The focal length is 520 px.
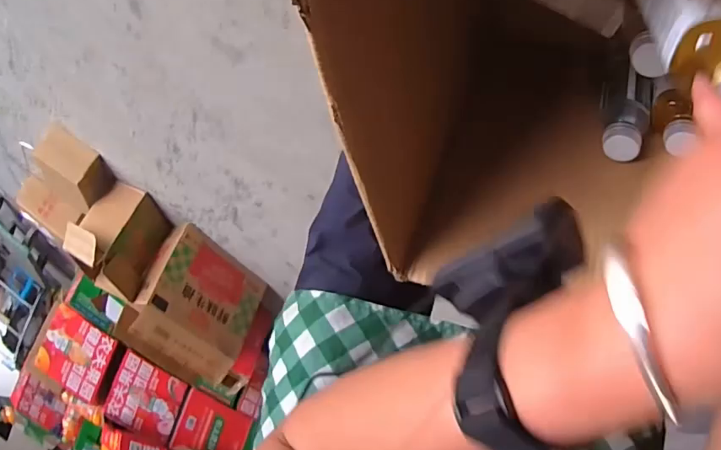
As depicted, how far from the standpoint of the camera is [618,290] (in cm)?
13.3

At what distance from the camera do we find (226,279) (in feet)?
5.473

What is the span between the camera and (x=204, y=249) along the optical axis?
165.4cm

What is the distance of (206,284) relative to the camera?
1.608 metres

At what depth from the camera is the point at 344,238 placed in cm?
48.9

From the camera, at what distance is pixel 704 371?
11.5cm

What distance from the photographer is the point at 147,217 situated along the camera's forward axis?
1.611 m

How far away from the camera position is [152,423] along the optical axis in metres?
1.810

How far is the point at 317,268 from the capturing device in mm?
482
